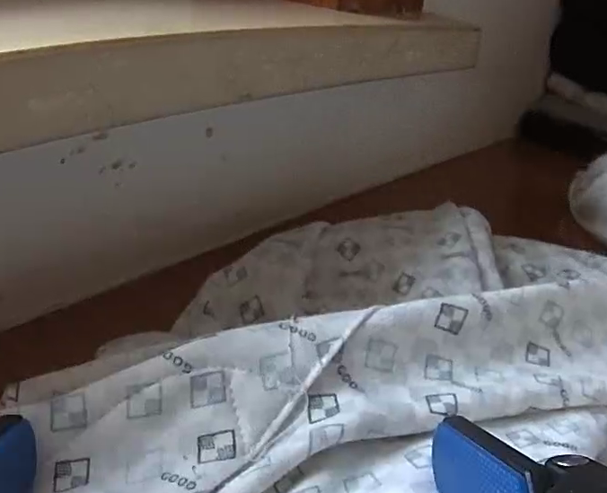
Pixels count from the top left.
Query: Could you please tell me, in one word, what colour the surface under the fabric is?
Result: Brown
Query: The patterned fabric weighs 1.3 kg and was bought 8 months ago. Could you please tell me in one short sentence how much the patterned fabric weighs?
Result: The patterned fabric weighs 1.3 kg.
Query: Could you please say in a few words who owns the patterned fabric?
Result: I can't tell from the photo.
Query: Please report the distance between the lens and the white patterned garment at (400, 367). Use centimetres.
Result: 19.1 cm.
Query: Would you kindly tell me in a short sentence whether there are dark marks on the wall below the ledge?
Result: Yes, there are some dark marks on the wall below the ledge.
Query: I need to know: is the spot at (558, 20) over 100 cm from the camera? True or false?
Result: False.
